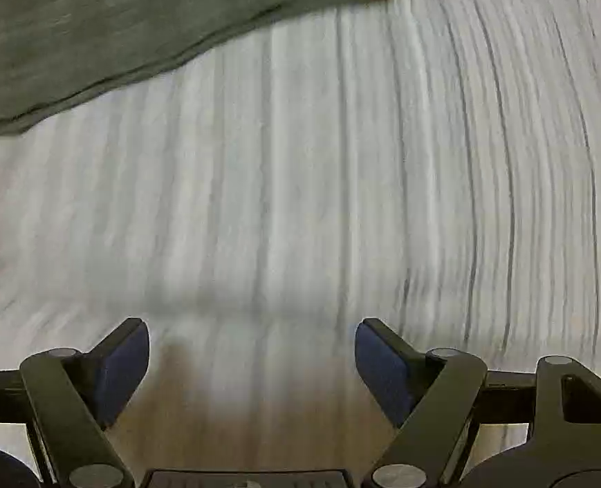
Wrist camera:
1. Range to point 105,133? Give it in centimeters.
Roughly 21.1 centimeters.
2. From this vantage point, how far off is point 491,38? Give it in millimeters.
I'd say 218 millimeters.
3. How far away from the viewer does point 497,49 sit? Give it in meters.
0.217 meters or so.
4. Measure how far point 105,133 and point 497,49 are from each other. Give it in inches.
Estimated: 7.1 inches.
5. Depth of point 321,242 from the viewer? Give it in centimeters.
I'd estimate 20.2 centimeters.
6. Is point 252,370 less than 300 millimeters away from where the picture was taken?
Yes.
